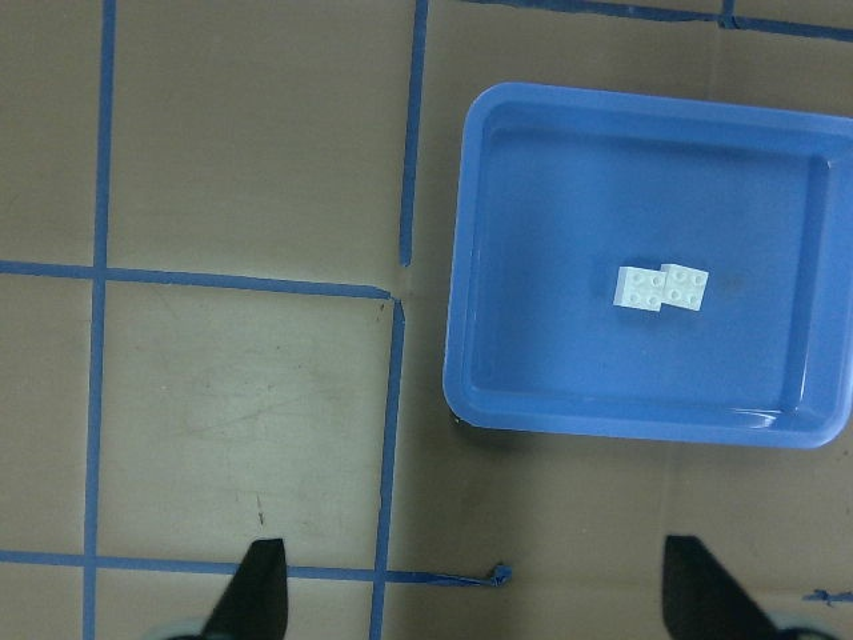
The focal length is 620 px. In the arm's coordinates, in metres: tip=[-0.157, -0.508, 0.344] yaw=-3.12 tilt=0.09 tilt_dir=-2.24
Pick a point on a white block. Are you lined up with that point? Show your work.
White block: pixel (637, 286)
Going straight down, the gripper lands at: (424, 374)
Offset right in the picture ≈ 0.172 m
Offset up in the picture ≈ 0.069 m
Picture right, in the arm's axes = (cos(yaw), sin(yaw)) = (cos(-3.12), sin(-3.12)) = (-1.000, -0.022)
Picture up, in the arm's axes = (-sin(yaw), cos(yaw)) = (0.022, -1.000)
Move = offset right × picture right + offset up × picture up = 0.172 × (-1.000, -0.022) + 0.069 × (0.022, -1.000) = (-0.170, -0.073) m
Goal = tip + move = (-0.157, -0.508) + (-0.170, -0.073) = (-0.327, -0.581) m
Length of the move = √((-0.170)² + (-0.073)²) = 0.185 m
Lined up (within 0.02 m)? 0.185 ≥ 0.02, so no
